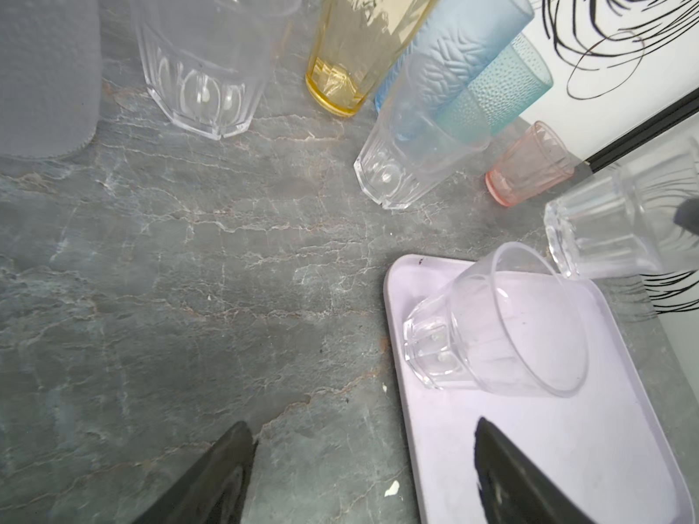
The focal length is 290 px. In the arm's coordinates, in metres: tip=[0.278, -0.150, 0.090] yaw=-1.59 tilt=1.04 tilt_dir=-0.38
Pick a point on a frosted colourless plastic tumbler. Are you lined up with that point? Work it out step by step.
Frosted colourless plastic tumbler: pixel (494, 335)
Where the gripper would land if lowered straight down: (279, 433)
Offset right in the image ≈ 0.072 m
Offset up in the image ≈ 0.039 m
Image right, in the arm's axes = (cos(yaw), sin(yaw)) = (cos(-1.59), sin(-1.59)) = (-0.019, -1.000)
Image up, in the arm's axes = (-sin(yaw), cos(yaw)) = (1.000, -0.019)
Move = offset right × image right + offset up × image up = 0.072 × (-0.019, -1.000) + 0.039 × (1.000, -0.019) = (0.038, -0.073) m
Goal = tip + move = (0.278, -0.150) + (0.038, -0.073) = (0.316, -0.223) m
Length of the move = √(0.038² + (-0.073)²) = 0.082 m
Lined up (within 0.02 m)? 0.082 ≥ 0.02, so no
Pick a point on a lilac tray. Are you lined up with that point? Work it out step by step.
Lilac tray: pixel (593, 439)
Where the gripper would land if lowered straight down: (279, 433)
Offset right in the image ≈ 0.322 m
Offset up in the image ≈ -0.009 m
Image right, in the arm's axes = (cos(yaw), sin(yaw)) = (cos(-1.59), sin(-1.59)) = (-0.019, -1.000)
Image up, in the arm's axes = (-sin(yaw), cos(yaw)) = (1.000, -0.019)
Move = offset right × image right + offset up × image up = 0.322 × (-0.019, -1.000) + (-0.009) × (1.000, -0.019) = (-0.015, -0.322) m
Goal = tip + move = (0.278, -0.150) + (-0.015, -0.322) = (0.263, -0.472) m
Length of the move = √((-0.015)² + (-0.322)²) = 0.322 m
Lined up (within 0.02 m)? 0.322 ≥ 0.02, so no
